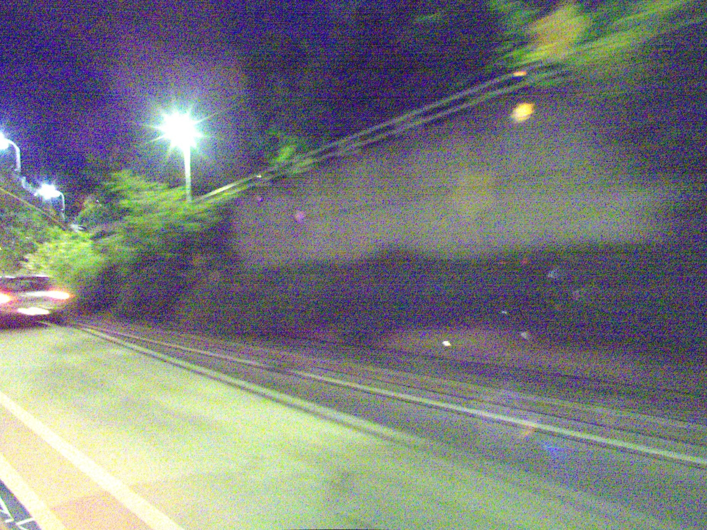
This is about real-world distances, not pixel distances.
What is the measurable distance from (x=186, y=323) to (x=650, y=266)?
327 inches

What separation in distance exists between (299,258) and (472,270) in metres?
4.65

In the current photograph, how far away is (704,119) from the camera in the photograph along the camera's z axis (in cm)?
482

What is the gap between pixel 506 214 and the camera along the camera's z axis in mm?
6759

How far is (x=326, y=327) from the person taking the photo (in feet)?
25.5

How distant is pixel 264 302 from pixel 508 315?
178 inches

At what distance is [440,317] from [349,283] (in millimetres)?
1789

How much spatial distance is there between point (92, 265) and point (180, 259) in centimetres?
627

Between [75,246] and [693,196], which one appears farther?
[75,246]

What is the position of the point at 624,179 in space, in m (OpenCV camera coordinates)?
(3.45, -1.06, 5.74)

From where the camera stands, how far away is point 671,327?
445 cm

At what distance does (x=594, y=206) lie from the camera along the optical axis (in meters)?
5.96

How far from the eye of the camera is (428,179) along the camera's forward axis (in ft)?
24.8

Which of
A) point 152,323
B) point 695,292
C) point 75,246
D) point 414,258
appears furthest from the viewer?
point 75,246

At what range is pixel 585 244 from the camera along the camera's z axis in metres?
5.58

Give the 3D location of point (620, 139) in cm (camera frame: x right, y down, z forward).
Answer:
(334, -153, 563)

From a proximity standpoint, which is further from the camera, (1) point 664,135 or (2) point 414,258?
(2) point 414,258

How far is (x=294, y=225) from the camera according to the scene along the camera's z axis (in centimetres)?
994

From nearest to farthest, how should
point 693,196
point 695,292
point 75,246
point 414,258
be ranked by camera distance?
point 695,292, point 693,196, point 414,258, point 75,246

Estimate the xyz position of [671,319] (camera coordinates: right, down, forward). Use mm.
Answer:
(3133, 526, 4453)

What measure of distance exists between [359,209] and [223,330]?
3.71 metres

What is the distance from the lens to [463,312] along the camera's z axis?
19.4 ft

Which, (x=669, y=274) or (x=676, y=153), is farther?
(x=676, y=153)
